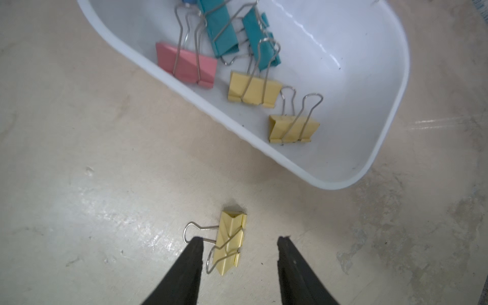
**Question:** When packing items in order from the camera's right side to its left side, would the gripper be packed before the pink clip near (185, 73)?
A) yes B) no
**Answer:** A) yes

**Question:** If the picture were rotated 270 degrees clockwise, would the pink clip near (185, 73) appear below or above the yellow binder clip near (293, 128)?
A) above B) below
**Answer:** B) below

